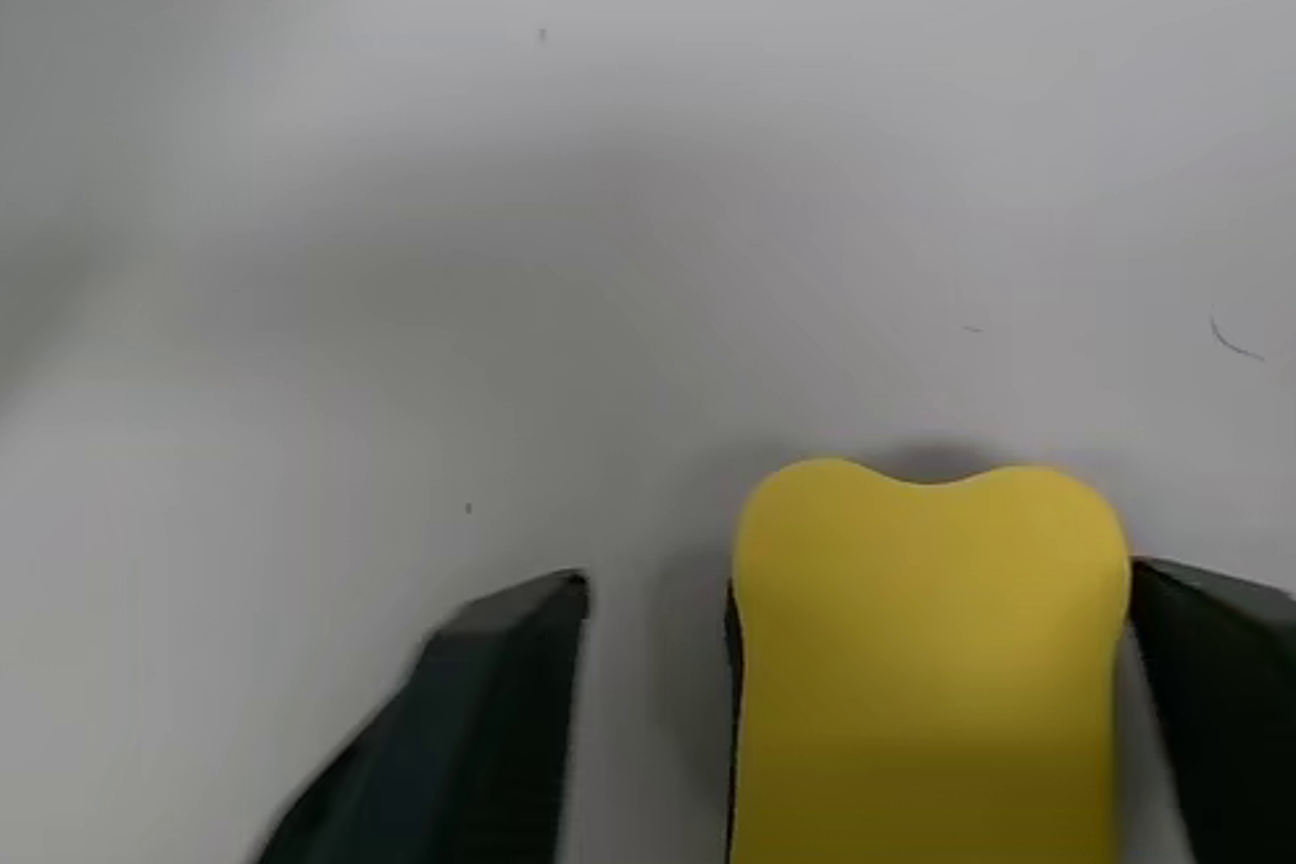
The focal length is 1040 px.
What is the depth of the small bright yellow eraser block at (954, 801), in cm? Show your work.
True size: about 3.2 cm
Endpoints: (736, 800), (1112, 803)
Size in the image = sqrt((1112 - 736)^2 + (803 - 800)^2) = 376 px
Depth = focal length * true size / size in the image = 1040 * 3.2 / 376 = 8.9 cm
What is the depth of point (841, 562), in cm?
9.3
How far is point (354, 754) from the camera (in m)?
0.070
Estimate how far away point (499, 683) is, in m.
0.077
